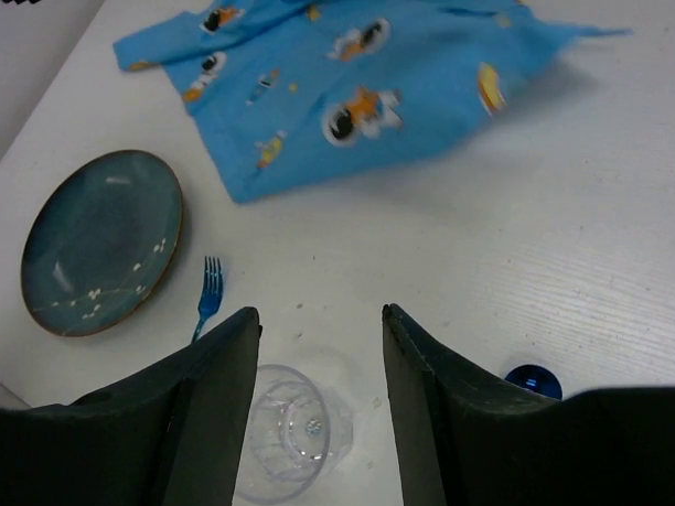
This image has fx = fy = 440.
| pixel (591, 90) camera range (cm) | 37.5 |
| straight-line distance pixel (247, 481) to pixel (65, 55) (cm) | 67.0 |
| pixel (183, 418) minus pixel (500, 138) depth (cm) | -31.1 |
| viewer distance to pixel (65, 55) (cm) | 65.9 |
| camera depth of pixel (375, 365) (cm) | 35.5 |
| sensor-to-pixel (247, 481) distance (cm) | 35.4 |
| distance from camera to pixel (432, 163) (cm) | 39.9 |
